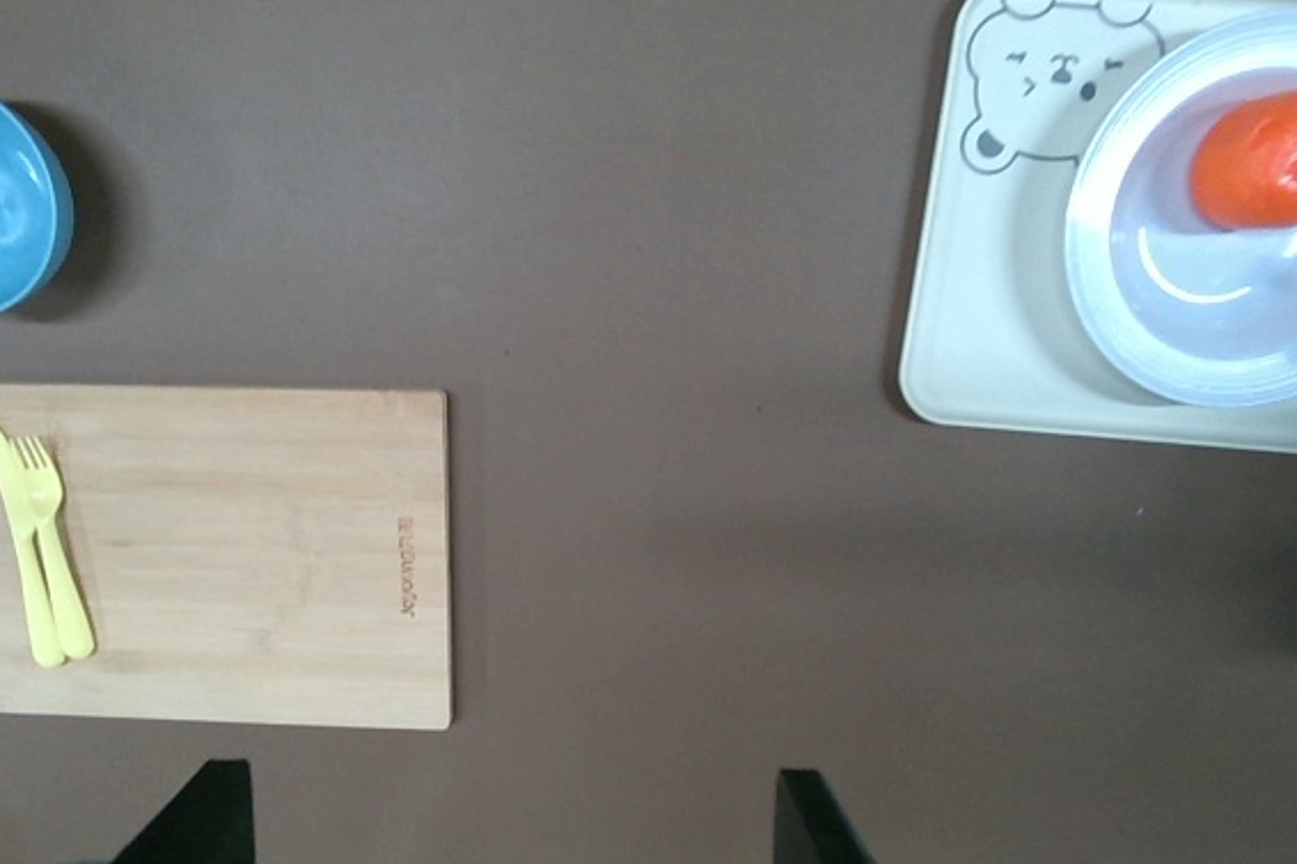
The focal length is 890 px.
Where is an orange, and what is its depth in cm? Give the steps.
Position in the image: (1245, 159)
Opposite edges: (1243, 104), (1243, 228)
Span in the image = 228 − 104 = 124 px
Actual span ≈ 6.8 cm
Depth = focal length × actual span ÷ span in the image = 890 × 6.8 ÷ 124 = 48.8 cm
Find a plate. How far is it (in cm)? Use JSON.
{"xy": [1183, 310], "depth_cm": 55.4}
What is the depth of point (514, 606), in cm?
61.6
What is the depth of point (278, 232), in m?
0.562
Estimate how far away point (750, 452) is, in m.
0.586
